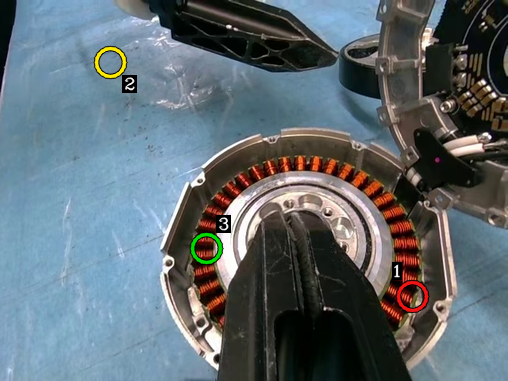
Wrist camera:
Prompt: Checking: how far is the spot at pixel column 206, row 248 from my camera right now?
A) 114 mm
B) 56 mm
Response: A)

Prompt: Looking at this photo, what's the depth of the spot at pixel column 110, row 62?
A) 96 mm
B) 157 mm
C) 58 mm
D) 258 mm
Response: D)

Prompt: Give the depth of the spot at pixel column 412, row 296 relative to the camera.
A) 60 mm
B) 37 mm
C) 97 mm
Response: C)

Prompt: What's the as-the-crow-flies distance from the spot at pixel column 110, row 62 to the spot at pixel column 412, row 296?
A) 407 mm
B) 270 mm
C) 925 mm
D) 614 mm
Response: B)

